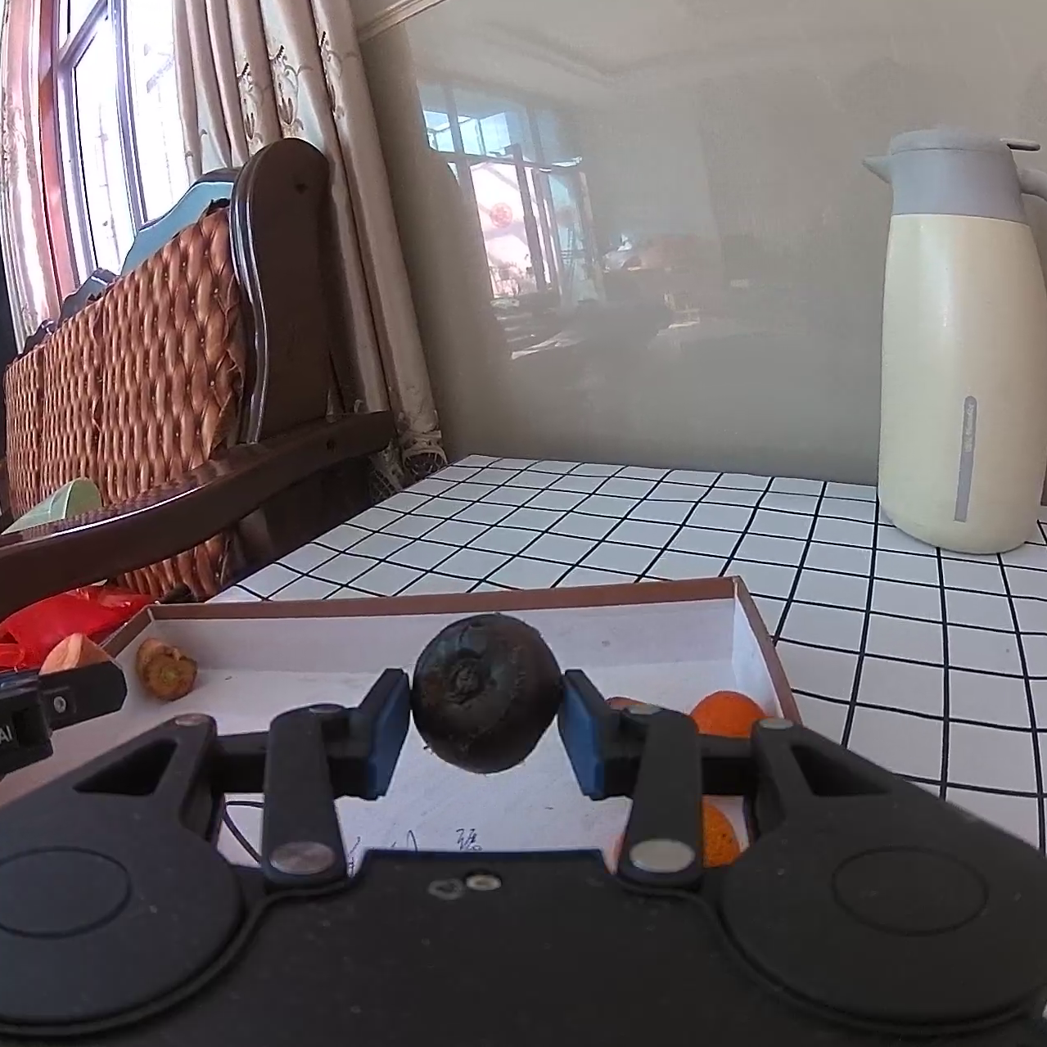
If I tell someone to run a cable straight from the camera to one object, which needs less cable, the dark round fruit located at (x=485, y=692) or the cream jug located at (x=963, y=352)?
a. the cream jug b. the dark round fruit
b
Which of the cream jug located at (x=963, y=352) or the dark round fruit located at (x=485, y=692) would a right-to-left scan of the image pass over first?
a. the dark round fruit b. the cream jug
b
Turning the picture a quarter turn counterclockwise, is the cream jug located at (x=963, y=352) then above or below the dark round fruit located at (x=485, y=692)?
a. below b. above
b
Going from the bottom of the image toward the top, which do you get to later: the dark round fruit located at (x=485, y=692) or the cream jug located at (x=963, y=352)?
a. the dark round fruit b. the cream jug
b
Taking the top-left corner as the origin, which would have the minimum y pixel coordinate, the dark round fruit located at (x=485, y=692) or the cream jug located at (x=963, y=352)?
a. the cream jug b. the dark round fruit
a
If the cream jug located at (x=963, y=352) were put where the dark round fruit located at (x=485, y=692) is and the dark round fruit located at (x=485, y=692) where the cream jug located at (x=963, y=352) is, would the dark round fruit located at (x=485, y=692) be moving toward the camera?
a. yes b. no
b
